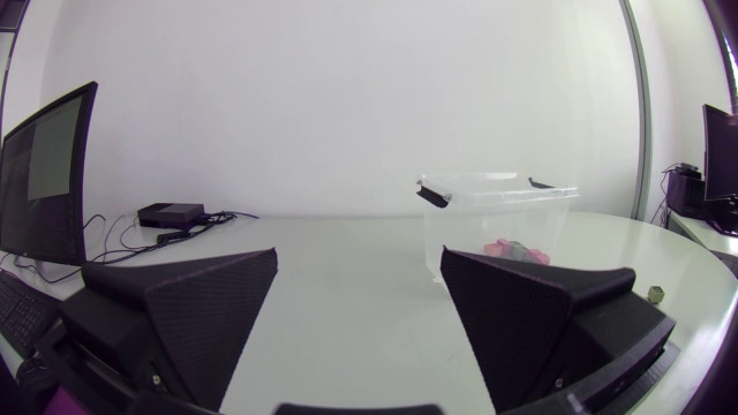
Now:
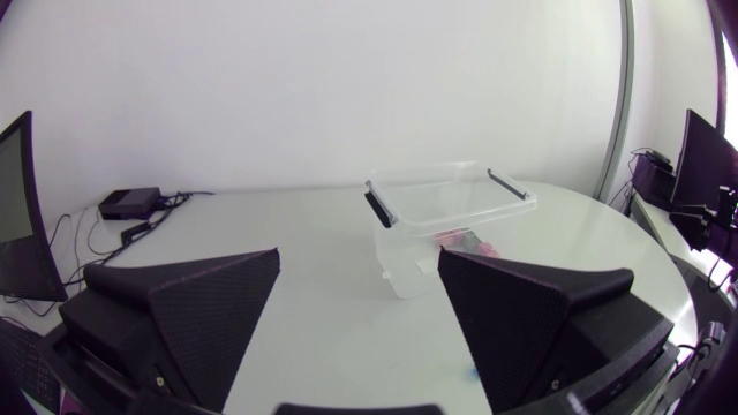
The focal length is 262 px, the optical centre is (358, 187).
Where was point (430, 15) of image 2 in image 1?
[463, 52]
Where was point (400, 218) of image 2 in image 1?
[455, 192]
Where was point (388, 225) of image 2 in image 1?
[443, 204]
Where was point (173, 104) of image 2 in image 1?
[228, 126]
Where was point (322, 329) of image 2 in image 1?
[368, 324]
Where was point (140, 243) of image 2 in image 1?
[174, 246]
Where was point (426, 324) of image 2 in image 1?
hidden
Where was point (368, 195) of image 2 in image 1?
[420, 192]
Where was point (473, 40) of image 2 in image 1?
[503, 74]
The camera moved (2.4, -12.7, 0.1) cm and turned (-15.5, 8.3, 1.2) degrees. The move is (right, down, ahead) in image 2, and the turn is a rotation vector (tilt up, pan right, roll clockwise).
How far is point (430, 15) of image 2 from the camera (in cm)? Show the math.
In image 1: (463, 52)
Lens distortion: too large to triangulate
Depth by eye: about 60.9 cm
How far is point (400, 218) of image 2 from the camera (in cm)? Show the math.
In image 1: (455, 192)
Lens distortion: small
With the camera's turn undone = (455, 192) rotated by (15.5, -8.3, -1.2) degrees = (415, 119)
Shift in y = 119 - 218 = -99 px
Pixels from centre = 119 - 187 = -68 px
Depth = (focal length * move down - pixels from centre * move ahead) / shift = (262 * (-12.7) - (-68) * 0.1) / (-99) = (-3327.4 - (-6.8)) / (-99) = -3320.6 / (-99) = 33.5 cm
